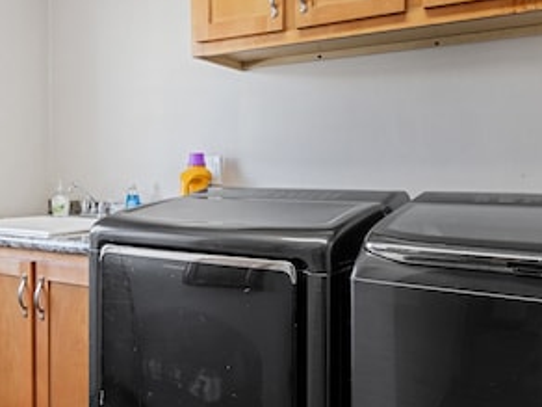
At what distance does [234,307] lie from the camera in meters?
1.22

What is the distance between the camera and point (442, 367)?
0.98 m

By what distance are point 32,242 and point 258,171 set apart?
843mm

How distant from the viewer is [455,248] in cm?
100

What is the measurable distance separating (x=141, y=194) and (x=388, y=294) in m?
1.63

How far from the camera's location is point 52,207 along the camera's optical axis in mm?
2622

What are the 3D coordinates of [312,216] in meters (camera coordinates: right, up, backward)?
(0.10, -0.03, -1.33)

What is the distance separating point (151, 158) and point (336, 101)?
35.3 inches

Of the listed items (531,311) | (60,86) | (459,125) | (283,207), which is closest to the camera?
(531,311)

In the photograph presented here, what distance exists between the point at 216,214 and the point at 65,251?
0.64 meters

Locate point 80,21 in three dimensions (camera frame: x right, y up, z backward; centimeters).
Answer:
(-91, 87, -260)

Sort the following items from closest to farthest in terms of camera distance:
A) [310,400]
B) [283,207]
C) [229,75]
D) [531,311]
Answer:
[531,311] < [310,400] < [283,207] < [229,75]

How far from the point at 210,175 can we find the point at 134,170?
0.46m

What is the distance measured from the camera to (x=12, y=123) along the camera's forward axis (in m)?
2.56

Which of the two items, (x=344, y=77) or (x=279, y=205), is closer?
(x=279, y=205)

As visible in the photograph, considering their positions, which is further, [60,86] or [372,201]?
[60,86]

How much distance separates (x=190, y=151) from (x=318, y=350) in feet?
4.44

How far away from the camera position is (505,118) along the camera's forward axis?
67.5 inches

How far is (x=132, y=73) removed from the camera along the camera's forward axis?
2.45 metres

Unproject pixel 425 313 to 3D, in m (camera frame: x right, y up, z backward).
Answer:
(0.27, -0.19, -1.00)

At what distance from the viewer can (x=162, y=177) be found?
2395mm

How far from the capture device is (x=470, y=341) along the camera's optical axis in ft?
3.16
